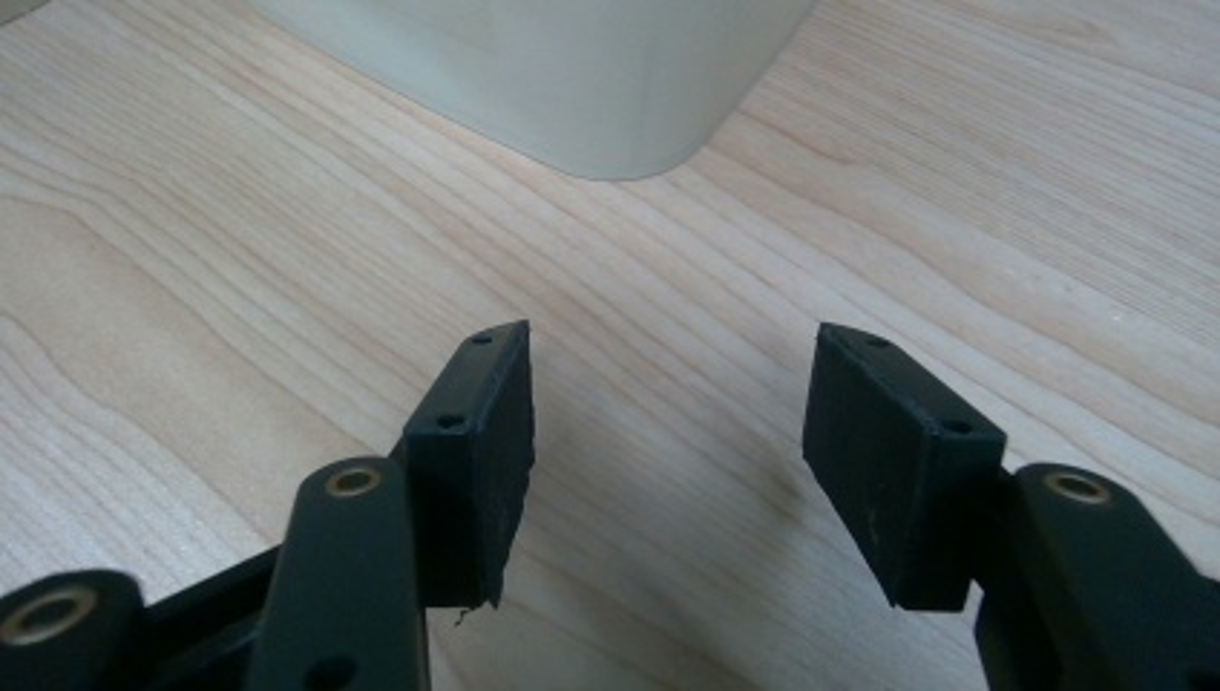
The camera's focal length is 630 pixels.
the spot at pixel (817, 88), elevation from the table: 0 mm.
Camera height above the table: 109 mm.
